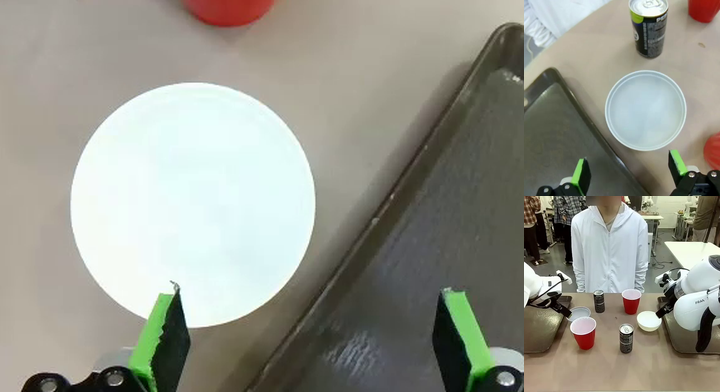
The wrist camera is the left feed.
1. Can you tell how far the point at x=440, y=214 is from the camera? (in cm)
25.3 cm, roughly.
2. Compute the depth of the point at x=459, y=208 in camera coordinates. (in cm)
25.4 cm from the camera.
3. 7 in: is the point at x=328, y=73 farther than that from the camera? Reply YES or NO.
YES
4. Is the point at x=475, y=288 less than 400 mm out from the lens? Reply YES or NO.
YES
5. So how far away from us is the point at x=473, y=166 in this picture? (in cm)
The point at x=473, y=166 sits about 25.8 cm away.
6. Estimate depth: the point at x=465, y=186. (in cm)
Roughly 25.6 cm from the viewpoint.
